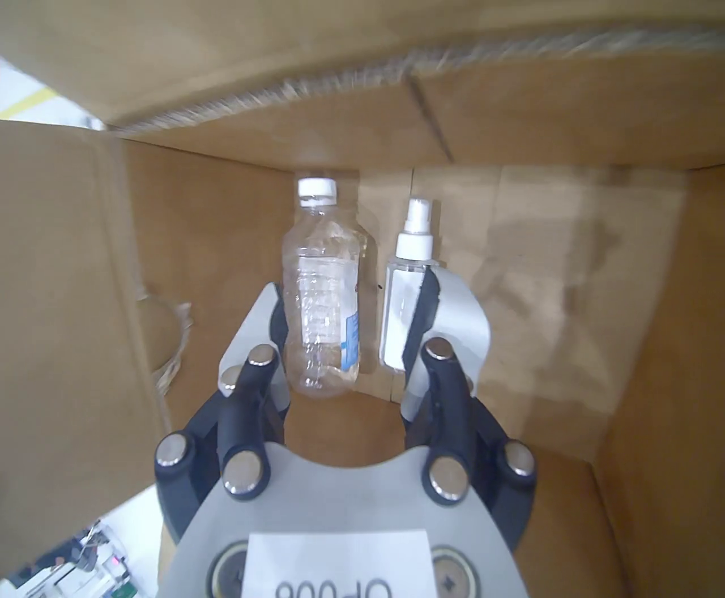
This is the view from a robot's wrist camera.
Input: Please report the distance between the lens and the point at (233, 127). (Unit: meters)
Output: Approx. 0.121m.
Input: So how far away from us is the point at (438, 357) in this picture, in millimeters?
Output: Approx. 83mm.
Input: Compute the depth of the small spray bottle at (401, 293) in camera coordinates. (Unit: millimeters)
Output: Approx. 206mm.
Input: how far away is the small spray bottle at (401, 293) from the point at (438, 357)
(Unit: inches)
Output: Approx. 4.9in.
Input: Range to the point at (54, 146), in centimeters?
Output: Approx. 11.3cm.
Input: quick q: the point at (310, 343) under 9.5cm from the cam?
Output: No.
